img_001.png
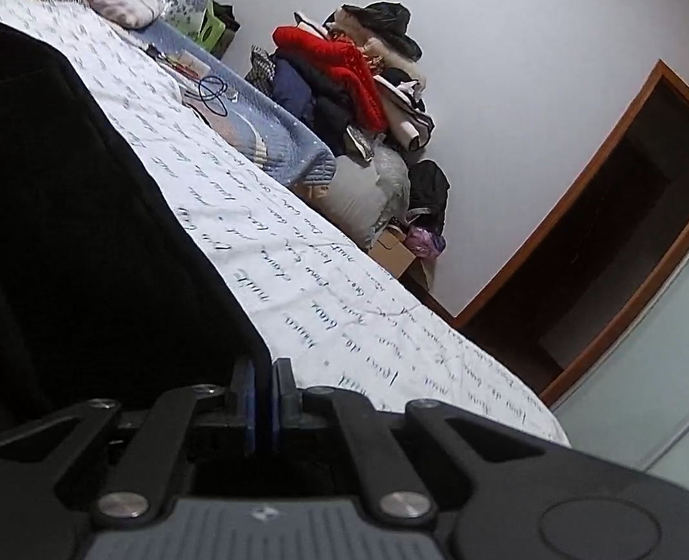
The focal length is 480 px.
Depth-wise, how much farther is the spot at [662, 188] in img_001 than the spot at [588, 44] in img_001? 1.22 m
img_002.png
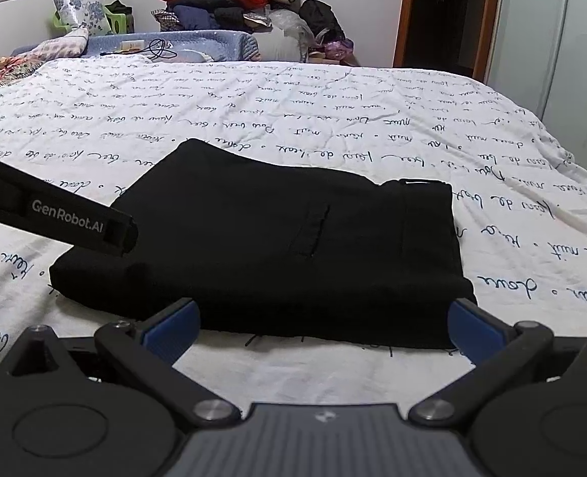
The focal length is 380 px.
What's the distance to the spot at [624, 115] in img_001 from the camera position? 2.35 m
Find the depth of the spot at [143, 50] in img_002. 1.31 m
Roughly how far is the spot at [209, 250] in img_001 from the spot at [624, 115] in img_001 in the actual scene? 2.76 m
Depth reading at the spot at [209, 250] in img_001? 0.46 m
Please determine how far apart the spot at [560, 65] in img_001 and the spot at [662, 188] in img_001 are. 1.99 m
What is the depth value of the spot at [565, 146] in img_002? 0.82 m
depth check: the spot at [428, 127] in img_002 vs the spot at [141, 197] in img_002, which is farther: The spot at [428, 127] in img_002
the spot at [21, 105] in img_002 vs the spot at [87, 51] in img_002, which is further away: The spot at [87, 51] in img_002
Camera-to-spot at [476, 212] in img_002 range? 0.34 m
